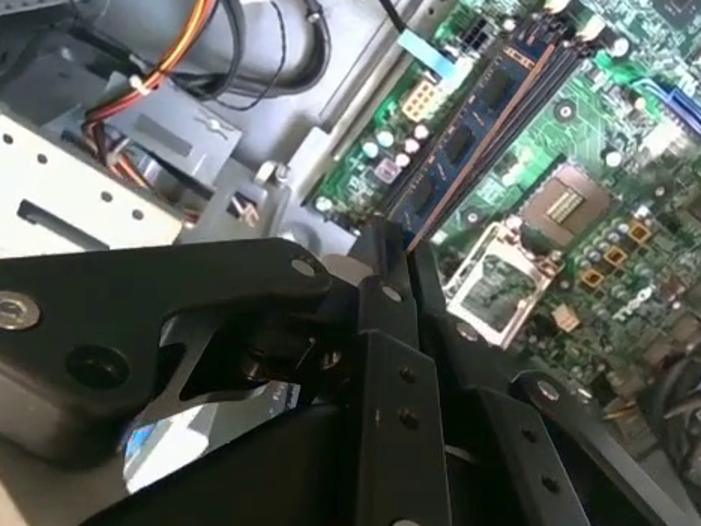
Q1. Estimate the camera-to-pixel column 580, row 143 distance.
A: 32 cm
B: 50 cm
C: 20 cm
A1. A

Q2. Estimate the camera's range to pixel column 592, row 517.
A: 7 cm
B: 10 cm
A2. B

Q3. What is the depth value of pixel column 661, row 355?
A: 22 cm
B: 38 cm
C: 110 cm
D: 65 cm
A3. B

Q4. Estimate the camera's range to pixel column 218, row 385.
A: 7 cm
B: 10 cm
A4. B

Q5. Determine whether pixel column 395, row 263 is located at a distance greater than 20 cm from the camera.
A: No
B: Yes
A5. A

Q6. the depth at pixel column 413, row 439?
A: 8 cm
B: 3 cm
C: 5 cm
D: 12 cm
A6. A

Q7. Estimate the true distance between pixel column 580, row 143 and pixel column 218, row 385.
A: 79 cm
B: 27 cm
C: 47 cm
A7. B

